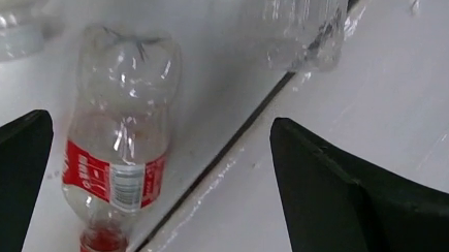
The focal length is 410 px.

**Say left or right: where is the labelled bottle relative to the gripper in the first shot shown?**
left

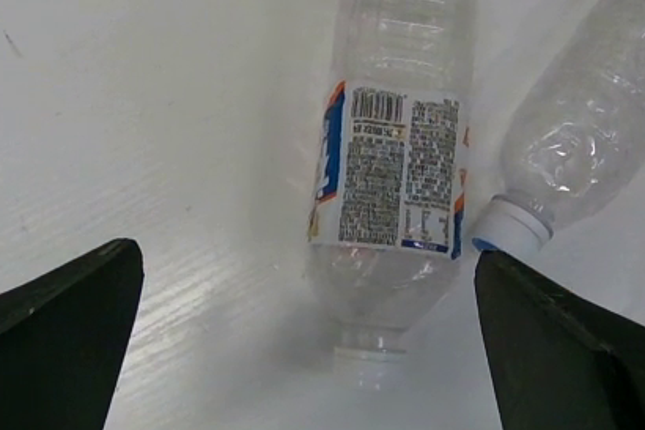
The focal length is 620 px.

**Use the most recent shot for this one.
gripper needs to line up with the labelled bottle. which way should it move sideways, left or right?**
right

